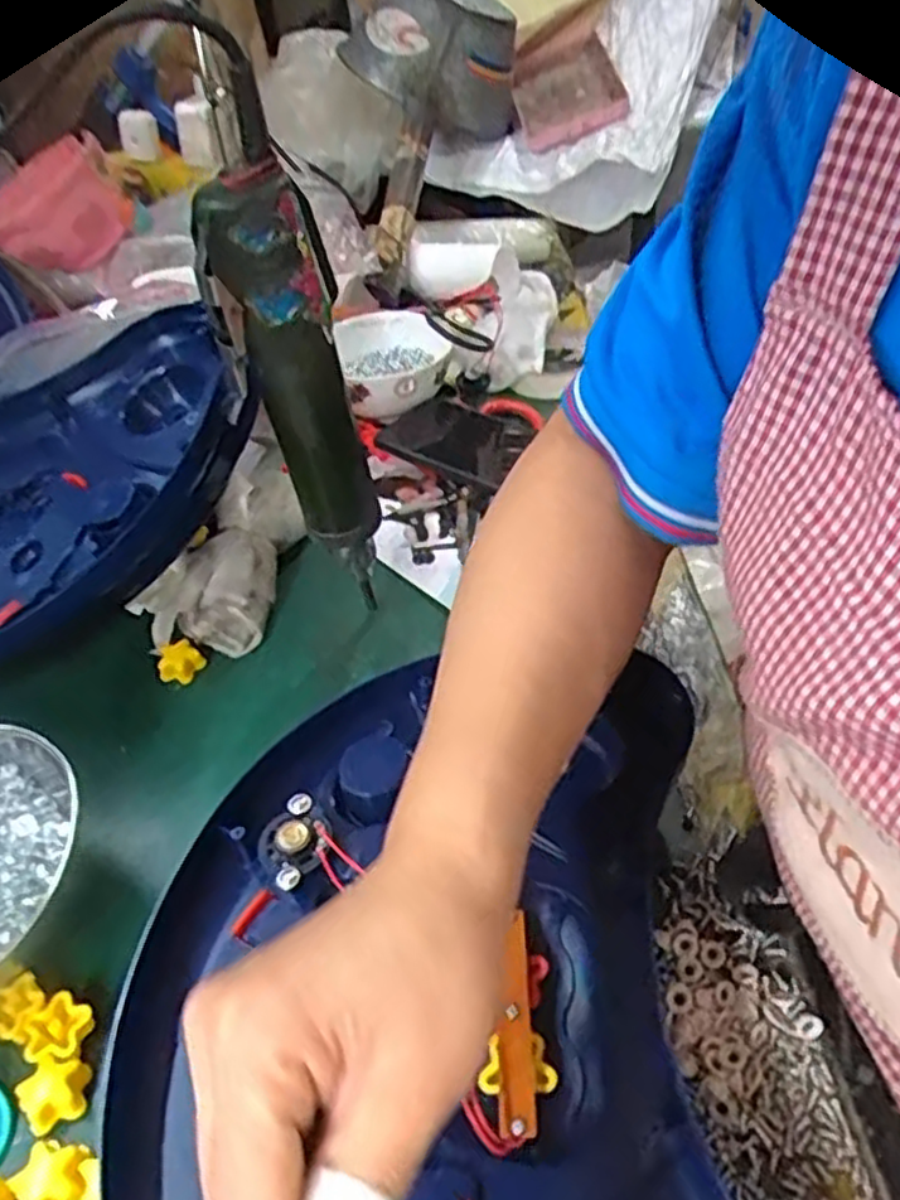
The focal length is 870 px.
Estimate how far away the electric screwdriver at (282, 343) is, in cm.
41.3
